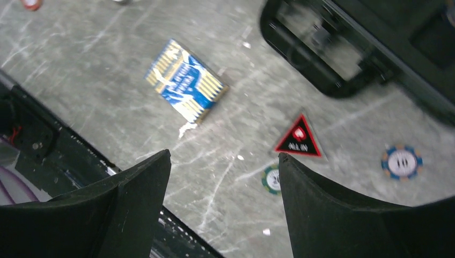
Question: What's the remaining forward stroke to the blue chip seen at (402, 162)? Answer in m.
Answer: 0.056 meters in the pointing direction.

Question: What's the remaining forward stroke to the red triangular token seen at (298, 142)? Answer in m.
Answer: 0.085 meters in the pointing direction.

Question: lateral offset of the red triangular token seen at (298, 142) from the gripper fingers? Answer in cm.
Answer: Probably 8.5 centimeters to the right.

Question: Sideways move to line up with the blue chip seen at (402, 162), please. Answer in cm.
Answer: Close to 19.7 centimeters to the right.

